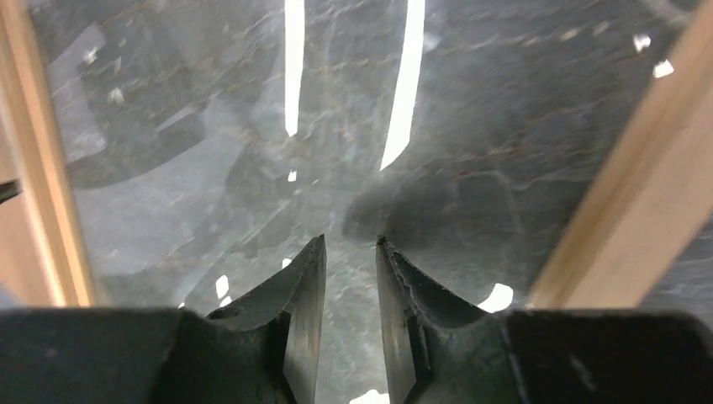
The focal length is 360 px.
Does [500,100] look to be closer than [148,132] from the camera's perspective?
Yes

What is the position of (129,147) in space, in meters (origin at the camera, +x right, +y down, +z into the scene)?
(-0.132, -0.033, 0.212)

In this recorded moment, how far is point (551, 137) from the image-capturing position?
0.361ft

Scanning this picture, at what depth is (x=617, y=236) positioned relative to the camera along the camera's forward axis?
112mm

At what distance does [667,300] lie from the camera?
4.41 inches

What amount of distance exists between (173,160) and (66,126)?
0.335 feet

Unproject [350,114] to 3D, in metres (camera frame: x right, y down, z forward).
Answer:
(-0.002, -0.034, 0.138)

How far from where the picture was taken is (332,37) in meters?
0.130

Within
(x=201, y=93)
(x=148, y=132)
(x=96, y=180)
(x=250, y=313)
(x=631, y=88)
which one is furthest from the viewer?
(x=96, y=180)

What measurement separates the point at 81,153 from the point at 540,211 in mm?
275

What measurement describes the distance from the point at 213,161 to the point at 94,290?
0.744 ft

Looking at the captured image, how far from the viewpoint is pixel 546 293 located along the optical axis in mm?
129

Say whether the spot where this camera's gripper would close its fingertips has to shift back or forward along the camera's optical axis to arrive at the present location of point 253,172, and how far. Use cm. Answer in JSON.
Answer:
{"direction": "forward", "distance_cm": 2.3}

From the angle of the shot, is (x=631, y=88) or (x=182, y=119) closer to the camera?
(x=631, y=88)

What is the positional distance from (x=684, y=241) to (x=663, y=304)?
0.022 metres

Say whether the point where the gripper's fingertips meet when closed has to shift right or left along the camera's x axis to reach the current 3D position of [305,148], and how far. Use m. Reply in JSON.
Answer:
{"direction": "left", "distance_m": 0.019}

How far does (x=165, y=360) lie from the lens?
31 millimetres

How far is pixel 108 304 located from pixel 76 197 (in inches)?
4.09

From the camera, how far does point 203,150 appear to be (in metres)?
0.184

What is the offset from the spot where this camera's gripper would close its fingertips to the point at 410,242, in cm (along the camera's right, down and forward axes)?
(2.4, -0.1, -0.2)

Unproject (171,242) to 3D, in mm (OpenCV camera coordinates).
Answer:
(-115, 25, 229)

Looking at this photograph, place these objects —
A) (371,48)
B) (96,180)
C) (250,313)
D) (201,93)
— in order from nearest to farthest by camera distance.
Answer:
(250,313), (371,48), (201,93), (96,180)

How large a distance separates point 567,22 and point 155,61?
175 mm

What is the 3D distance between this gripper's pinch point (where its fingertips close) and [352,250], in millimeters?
14

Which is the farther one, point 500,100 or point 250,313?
point 500,100

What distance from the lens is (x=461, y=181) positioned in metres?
0.128

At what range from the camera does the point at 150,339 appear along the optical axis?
0.032 meters
